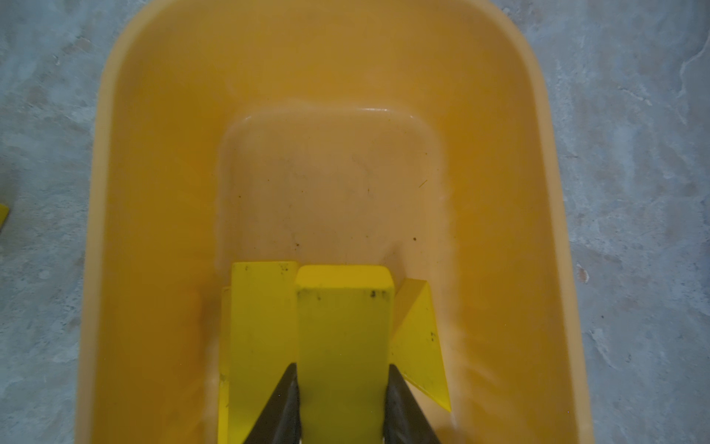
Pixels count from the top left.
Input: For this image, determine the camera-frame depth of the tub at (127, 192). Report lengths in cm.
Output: Roughly 8.7 centimetres.
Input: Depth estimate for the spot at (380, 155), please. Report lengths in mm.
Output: Roughly 139 millimetres.
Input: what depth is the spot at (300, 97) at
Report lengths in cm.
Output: Roughly 13.6 centimetres.
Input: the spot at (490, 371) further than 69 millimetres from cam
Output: Yes.
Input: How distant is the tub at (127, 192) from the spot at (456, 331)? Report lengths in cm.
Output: Roughly 15.8 centimetres.
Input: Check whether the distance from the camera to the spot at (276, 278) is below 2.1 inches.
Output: No.
